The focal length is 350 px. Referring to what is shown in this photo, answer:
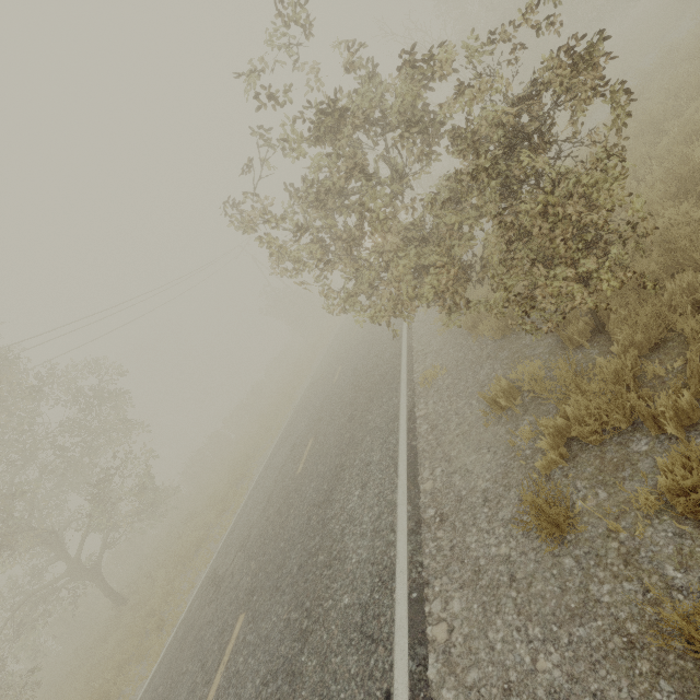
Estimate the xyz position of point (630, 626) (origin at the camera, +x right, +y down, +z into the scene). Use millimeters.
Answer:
(2004, 1973, 2500)

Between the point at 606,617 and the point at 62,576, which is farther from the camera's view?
the point at 62,576

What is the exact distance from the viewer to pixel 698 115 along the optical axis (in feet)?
20.8

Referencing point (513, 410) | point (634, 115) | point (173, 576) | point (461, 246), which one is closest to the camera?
point (513, 410)

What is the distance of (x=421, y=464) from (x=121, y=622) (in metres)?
13.3

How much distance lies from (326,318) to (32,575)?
95.5ft

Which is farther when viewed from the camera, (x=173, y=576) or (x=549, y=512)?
(x=173, y=576)

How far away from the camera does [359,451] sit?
7.55m

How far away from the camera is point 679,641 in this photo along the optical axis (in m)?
2.06

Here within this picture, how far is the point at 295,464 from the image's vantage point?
10.0 metres

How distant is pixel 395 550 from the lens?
4.61m

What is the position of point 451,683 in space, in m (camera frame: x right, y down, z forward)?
(0.90, 2.95, 3.10)

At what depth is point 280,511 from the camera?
8312 mm

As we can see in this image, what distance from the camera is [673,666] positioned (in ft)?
7.27

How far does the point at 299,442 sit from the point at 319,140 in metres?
8.80

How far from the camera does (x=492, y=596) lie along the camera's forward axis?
3387mm

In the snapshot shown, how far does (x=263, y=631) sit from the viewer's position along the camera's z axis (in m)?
5.34

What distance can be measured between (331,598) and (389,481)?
1.86 metres

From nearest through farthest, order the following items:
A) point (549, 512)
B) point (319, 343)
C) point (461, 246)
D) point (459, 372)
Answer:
1. point (549, 512)
2. point (461, 246)
3. point (459, 372)
4. point (319, 343)

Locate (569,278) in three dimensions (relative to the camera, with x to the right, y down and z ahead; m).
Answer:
(2.82, -0.92, 4.50)

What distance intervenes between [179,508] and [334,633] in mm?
20318

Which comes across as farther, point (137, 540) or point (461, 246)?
point (137, 540)

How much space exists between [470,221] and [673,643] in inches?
204
